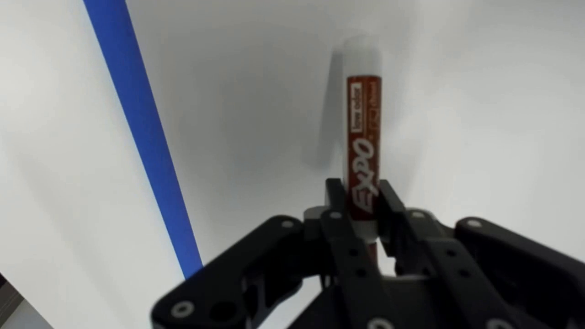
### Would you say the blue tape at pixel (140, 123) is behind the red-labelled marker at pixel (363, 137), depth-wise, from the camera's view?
yes

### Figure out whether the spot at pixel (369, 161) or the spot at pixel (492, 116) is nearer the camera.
That's the spot at pixel (369, 161).

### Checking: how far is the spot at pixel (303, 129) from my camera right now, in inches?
Around 8.0 inches.

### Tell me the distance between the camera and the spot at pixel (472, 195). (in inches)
The camera is 8.3 inches from the spot at pixel (472, 195).

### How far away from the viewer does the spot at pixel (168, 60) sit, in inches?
Roughly 7.5 inches from the viewpoint.

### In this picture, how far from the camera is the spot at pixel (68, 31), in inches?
7.5 inches from the camera.

